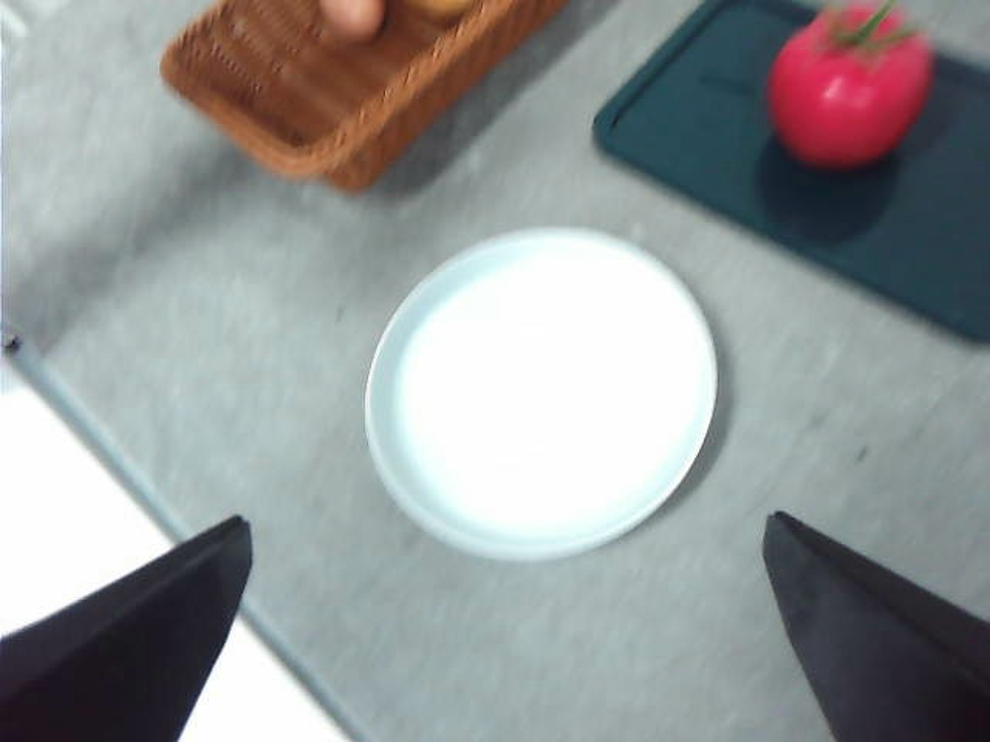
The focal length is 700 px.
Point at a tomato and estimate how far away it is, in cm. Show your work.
Position in the image: (850, 90)
Edge pixels: (795, 33), (901, 139)
Size in the image = √((901 − 795)² + (139 − 33)²) = 150 px
Real size ≈ 7.7 cm
Distance = focal length × real size / size in the image = 700 × 7.7 / 150 = 35.9 cm
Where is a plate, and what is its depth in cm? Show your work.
Position in the image: (542, 390)
Edge pixels: (364, 394), (716, 394)
Size in the image = 716 − 364 = 352 px
Real size ≈ 18.7 cm
Distance = focal length × real size / size in the image = 700 × 18.7 / 352 = 37.2 cm
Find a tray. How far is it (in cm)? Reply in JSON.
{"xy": [928, 217], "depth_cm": 36.8}
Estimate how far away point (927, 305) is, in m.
0.34
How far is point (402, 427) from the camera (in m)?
0.38
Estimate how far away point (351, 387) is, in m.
0.41
